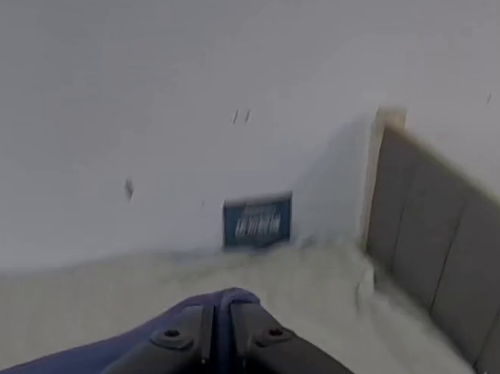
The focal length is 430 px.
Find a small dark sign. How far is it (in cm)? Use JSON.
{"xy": [253, 220], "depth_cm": 106.7}
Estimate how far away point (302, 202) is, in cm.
108.0
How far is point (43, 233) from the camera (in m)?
0.96
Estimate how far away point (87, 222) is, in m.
0.98
